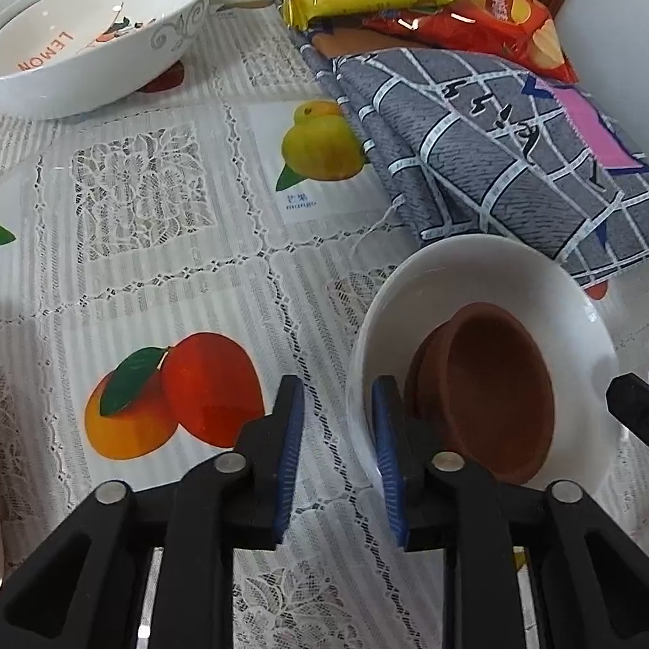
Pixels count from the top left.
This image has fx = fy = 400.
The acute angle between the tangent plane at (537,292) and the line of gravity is 37°.
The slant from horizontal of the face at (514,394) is 10°.
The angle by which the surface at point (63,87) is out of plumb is 18°.
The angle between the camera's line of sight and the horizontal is 68°.
